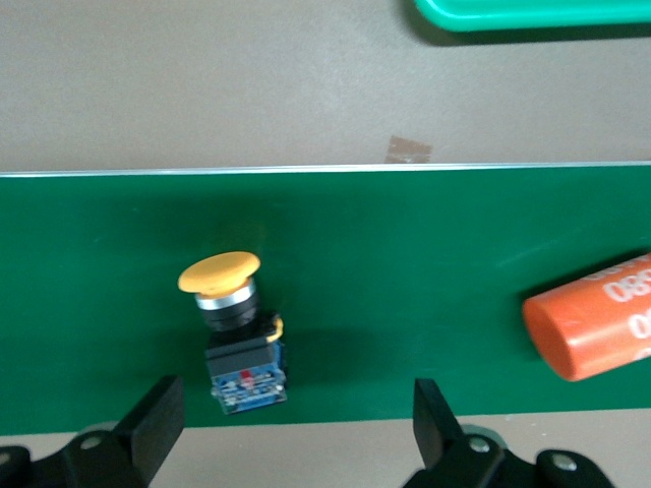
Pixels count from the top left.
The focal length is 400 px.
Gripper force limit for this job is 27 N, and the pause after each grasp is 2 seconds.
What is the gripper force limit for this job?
27 N
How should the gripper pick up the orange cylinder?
Gently across its sides, so it doesn't roll
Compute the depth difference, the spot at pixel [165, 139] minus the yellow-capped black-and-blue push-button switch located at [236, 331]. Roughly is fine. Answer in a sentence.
Along the optical axis, the spot at pixel [165, 139] is offset behind the yellow-capped black-and-blue push-button switch located at [236, 331] by 7 centimetres.
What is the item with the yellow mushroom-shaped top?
A push-button switch
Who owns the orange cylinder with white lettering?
The photo can't tell me who owns it.
